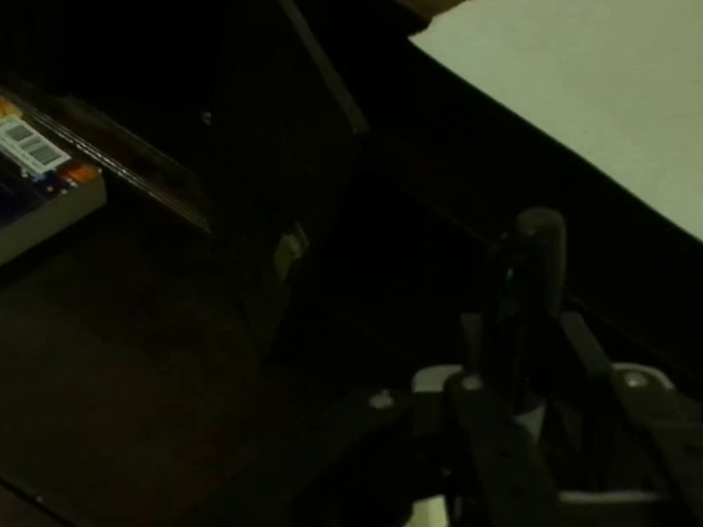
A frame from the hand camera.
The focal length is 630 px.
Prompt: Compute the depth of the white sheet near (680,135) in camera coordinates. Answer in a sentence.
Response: That's 33 centimeters.

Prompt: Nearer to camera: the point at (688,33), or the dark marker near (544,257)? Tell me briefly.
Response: Should be the dark marker near (544,257).

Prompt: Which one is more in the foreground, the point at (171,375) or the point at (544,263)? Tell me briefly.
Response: Closer: the point at (544,263)

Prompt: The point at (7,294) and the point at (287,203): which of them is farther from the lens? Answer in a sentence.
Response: The point at (7,294), it's more distant.

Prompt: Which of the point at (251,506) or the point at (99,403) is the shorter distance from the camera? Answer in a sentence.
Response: The point at (251,506) is in front.

